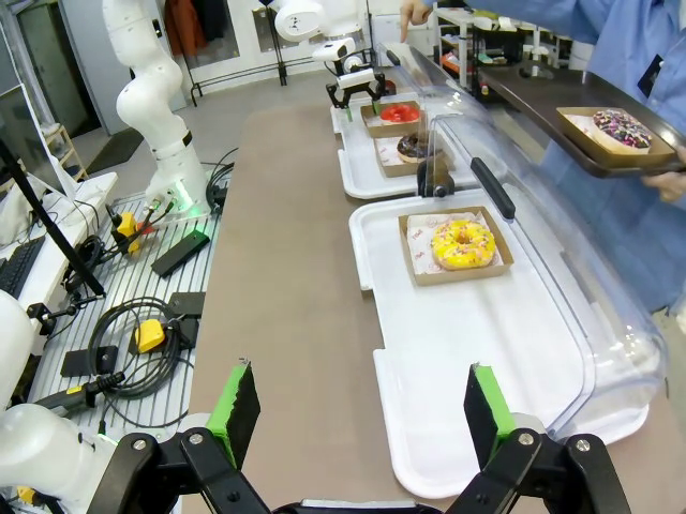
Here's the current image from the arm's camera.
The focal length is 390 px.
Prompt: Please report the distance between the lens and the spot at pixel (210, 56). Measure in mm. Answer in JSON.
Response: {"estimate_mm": 3479}

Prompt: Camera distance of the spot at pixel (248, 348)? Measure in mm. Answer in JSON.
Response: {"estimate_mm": 498}

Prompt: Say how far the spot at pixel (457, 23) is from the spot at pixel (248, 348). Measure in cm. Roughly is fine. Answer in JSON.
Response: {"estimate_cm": 310}

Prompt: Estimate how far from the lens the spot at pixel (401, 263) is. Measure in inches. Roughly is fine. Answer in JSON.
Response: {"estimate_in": 22}

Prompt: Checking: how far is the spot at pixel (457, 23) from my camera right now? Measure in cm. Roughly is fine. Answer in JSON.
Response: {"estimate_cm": 258}

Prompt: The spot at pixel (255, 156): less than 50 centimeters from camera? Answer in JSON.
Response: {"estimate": false}

